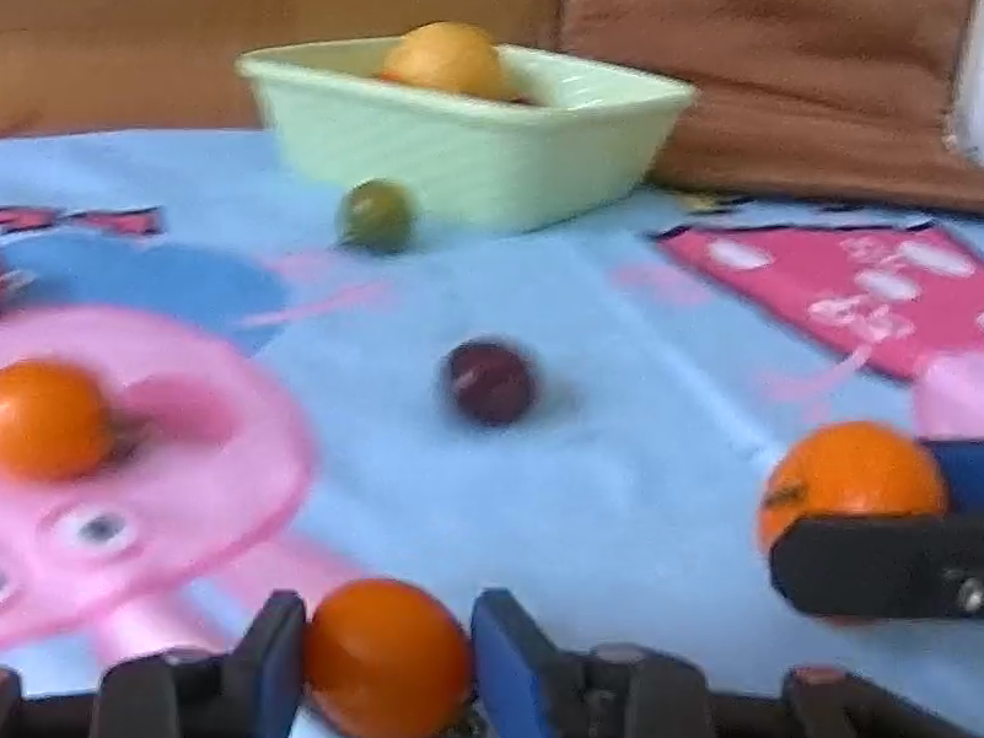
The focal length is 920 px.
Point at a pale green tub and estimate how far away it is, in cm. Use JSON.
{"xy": [468, 147], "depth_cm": 33.6}
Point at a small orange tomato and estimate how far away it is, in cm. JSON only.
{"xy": [388, 663], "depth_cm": 14.0}
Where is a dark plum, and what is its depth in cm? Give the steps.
Position in the image: (489, 383)
Endpoints: (439, 384), (542, 384)
Apparent span = 542 - 439 = 103 px
Real span ≈ 2.8 cm
Depth = focal length × real span / apparent span = 920 × 2.8 / 103 = 25.0 cm
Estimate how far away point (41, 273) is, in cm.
30.1
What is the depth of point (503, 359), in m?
0.239
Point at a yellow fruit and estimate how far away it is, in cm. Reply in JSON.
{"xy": [446, 62], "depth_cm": 43.3}
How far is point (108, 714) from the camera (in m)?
0.088
